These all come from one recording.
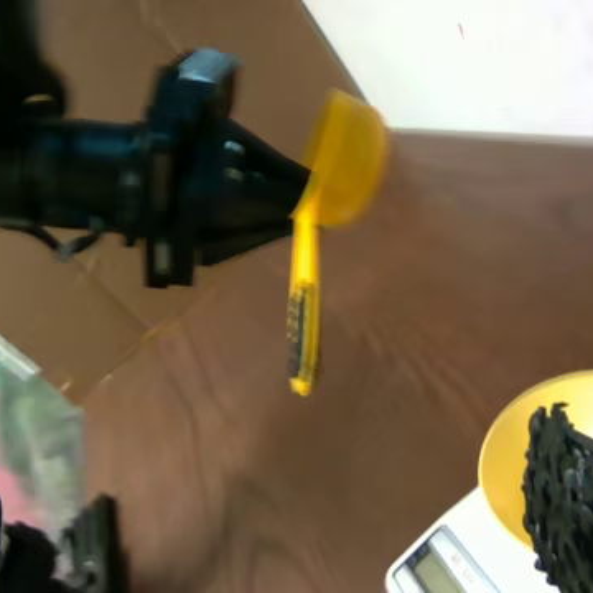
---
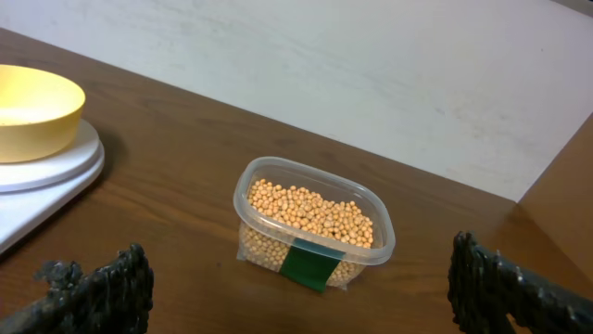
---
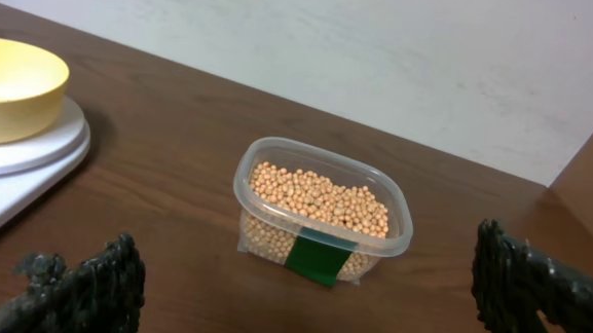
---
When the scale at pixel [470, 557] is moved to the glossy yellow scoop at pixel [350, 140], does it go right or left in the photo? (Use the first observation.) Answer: left
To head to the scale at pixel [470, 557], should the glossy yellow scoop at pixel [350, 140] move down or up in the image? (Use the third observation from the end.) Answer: down
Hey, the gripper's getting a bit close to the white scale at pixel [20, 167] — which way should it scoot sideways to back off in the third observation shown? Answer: right
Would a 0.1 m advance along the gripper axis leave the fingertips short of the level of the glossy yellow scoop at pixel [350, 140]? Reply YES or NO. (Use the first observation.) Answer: YES
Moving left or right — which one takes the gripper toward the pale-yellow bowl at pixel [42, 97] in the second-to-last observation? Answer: left
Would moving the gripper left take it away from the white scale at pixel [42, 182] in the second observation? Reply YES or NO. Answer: NO
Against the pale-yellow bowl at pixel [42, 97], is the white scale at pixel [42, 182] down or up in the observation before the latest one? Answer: down
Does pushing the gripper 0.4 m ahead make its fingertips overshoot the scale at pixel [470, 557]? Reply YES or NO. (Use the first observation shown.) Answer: YES
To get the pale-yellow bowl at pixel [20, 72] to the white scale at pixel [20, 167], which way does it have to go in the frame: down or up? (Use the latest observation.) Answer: down
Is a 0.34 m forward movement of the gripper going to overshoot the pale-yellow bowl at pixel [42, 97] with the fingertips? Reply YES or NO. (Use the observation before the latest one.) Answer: YES
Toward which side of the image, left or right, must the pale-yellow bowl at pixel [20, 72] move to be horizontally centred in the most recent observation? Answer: right
